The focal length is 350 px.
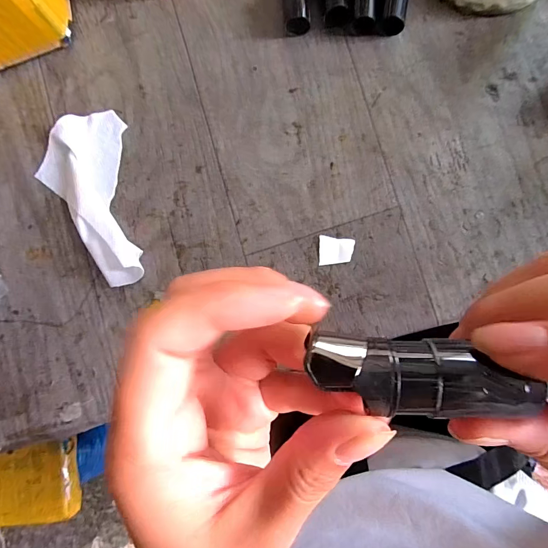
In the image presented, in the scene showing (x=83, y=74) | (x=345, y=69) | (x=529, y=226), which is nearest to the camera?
(x=529, y=226)

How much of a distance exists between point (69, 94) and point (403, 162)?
28.6 centimetres

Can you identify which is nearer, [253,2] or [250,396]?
[250,396]

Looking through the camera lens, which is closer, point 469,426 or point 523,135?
point 469,426

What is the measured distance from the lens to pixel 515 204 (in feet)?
0.83

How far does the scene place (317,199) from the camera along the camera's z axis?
0.917 ft

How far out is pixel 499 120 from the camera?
26.4cm

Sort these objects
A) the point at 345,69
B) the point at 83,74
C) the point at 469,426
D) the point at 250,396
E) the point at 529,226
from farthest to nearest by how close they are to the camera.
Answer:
the point at 83,74 > the point at 345,69 > the point at 529,226 > the point at 250,396 > the point at 469,426

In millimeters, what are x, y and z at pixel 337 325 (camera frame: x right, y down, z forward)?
(50, 40, 263)

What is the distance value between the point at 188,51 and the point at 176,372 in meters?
0.30

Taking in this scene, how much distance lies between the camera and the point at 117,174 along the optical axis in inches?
12.11

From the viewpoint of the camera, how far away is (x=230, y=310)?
0.10 metres

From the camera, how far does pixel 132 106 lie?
1.029 ft

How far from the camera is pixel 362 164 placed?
0.910 feet

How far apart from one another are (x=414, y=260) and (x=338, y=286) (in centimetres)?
6.1

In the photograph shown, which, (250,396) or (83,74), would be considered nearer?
(250,396)

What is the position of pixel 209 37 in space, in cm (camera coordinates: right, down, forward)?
(-5.2, -19.4, 31.1)

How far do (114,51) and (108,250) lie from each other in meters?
0.17

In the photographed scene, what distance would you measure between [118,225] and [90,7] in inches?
7.61

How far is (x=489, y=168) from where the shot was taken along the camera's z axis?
0.26 m

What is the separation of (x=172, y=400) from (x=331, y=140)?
0.24 metres

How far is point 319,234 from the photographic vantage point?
27.5 cm

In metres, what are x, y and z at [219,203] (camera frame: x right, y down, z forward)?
(-0.043, -0.055, 0.291)
